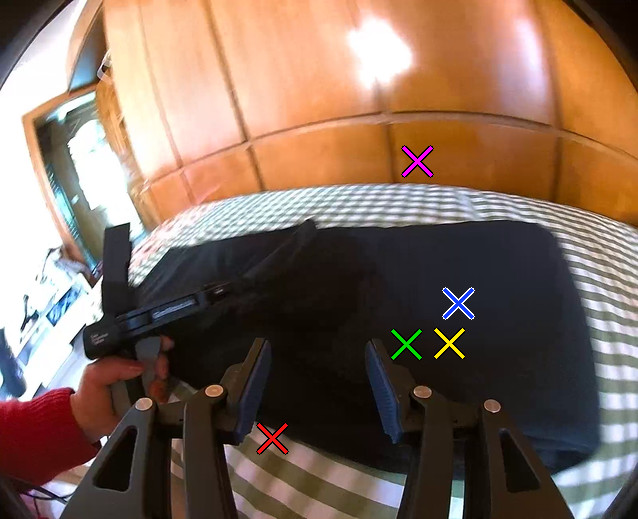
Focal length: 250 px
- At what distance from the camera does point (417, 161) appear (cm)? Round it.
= 45
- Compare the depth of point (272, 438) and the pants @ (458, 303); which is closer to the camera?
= point (272, 438)
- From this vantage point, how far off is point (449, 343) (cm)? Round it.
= 16
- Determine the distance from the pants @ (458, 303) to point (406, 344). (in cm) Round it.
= 6
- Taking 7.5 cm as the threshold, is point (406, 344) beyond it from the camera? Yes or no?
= yes
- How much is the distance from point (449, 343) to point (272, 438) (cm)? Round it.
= 15
